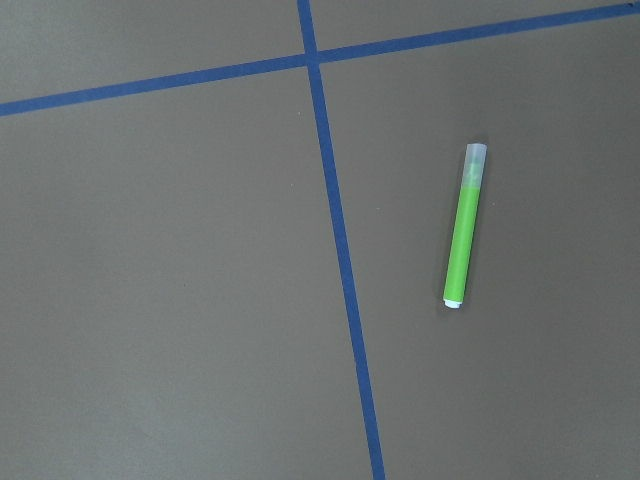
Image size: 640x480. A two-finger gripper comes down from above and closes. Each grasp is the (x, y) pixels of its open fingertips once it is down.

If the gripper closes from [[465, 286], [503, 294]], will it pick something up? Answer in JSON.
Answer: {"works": false, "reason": "finger_hits_object"}

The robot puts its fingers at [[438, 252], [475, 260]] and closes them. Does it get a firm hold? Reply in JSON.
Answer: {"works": true}

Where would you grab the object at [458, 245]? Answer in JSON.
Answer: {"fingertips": [[440, 222], [484, 229]]}

